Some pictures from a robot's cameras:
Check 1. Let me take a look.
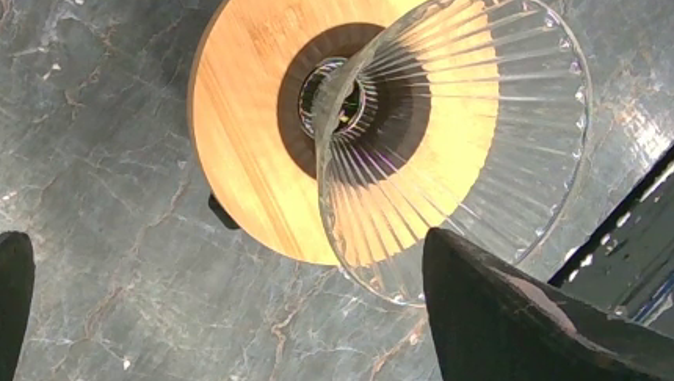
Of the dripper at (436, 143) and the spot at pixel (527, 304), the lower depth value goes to the spot at pixel (527, 304).
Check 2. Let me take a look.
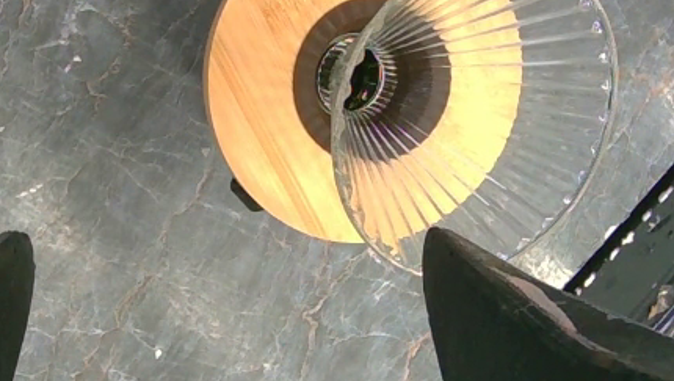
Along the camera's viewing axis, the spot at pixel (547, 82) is 25.4 centimeters out.
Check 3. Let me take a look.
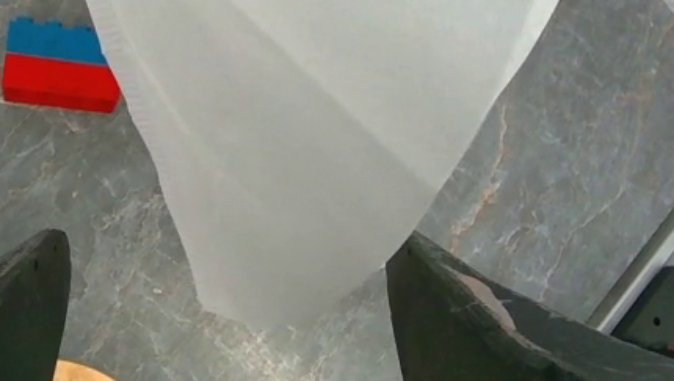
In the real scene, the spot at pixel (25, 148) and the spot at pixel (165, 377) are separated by 15.5 centimeters, point to point.
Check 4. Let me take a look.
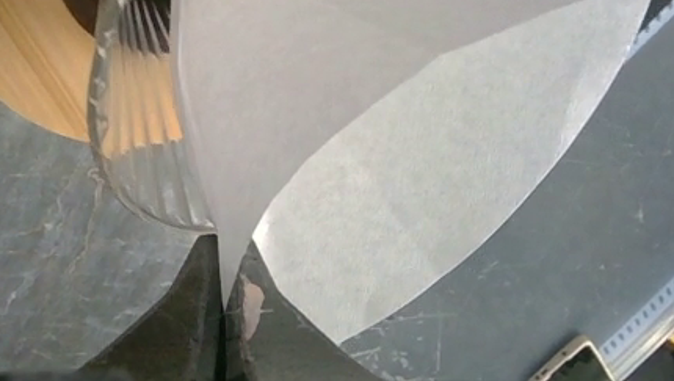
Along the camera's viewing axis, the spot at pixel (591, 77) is 14.4 centimeters out.
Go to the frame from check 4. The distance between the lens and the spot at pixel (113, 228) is 33.2 centimeters.
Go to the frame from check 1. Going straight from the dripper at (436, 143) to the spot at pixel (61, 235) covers 17.7 centimeters.
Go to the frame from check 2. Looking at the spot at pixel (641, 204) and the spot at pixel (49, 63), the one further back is the spot at pixel (641, 204).
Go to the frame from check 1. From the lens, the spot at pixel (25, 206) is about 29.9 centimeters away.
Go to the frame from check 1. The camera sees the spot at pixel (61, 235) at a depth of 30.9 centimeters.
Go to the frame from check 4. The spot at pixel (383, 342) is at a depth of 51.8 centimeters.
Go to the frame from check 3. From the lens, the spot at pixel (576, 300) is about 51.7 centimeters away.
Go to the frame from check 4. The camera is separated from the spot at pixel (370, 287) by 16.0 centimeters.
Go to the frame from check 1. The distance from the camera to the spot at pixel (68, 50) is 29.1 centimeters.
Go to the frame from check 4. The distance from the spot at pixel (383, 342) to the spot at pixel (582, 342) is 26.5 centimeters.
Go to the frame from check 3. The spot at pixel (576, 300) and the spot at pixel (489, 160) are 11.8 centimeters apart.
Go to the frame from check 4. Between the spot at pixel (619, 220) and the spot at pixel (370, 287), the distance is 50.4 centimeters.
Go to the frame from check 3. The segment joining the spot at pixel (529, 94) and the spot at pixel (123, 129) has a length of 30.0 centimeters.
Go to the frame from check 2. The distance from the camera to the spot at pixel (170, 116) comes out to 31.6 centimeters.
